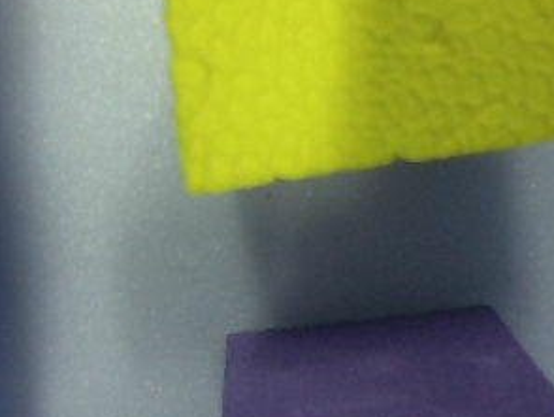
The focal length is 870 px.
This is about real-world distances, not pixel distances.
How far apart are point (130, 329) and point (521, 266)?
8.5cm

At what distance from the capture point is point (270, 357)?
177mm

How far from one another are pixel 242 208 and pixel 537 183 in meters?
0.063

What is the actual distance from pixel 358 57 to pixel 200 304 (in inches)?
3.36

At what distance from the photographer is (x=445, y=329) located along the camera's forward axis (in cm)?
18.2

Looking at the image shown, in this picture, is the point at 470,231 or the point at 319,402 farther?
the point at 470,231

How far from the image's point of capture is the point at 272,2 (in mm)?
117

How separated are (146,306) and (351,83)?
3.43 inches

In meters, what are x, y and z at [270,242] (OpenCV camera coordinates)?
(-0.001, 0.007, 0.185)

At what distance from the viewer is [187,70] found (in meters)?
0.119

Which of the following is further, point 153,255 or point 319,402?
point 153,255

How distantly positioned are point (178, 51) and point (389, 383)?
76 millimetres

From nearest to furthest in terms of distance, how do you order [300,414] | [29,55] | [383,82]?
[383,82]
[300,414]
[29,55]

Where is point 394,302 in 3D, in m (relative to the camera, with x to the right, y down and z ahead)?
(0.026, 0.020, 0.189)

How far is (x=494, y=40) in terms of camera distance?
0.386 feet

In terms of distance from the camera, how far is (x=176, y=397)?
19.2 cm

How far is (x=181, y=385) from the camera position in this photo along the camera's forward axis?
0.629ft

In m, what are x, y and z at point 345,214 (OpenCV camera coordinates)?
(0.015, 0.001, 0.184)

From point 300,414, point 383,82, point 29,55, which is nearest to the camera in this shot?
point 383,82

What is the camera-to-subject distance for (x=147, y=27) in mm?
176

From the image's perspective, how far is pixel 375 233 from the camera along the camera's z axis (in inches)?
7.30

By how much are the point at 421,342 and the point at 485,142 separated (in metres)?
0.067

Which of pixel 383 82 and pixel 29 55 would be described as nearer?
pixel 383 82
